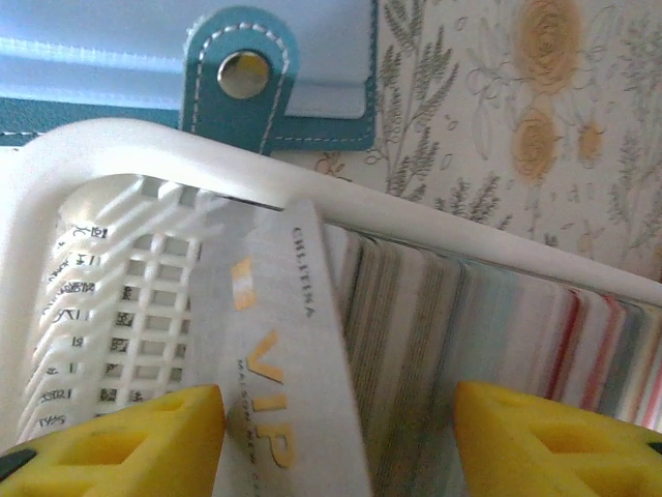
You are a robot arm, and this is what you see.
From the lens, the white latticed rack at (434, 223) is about four inches away.
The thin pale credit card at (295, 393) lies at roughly three inches from the camera.
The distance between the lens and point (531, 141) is seven inches.
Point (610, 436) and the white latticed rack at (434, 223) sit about two inches from each other.
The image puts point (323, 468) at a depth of three inches.
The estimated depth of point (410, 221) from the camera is four inches.
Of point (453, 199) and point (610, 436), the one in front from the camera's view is point (610, 436).
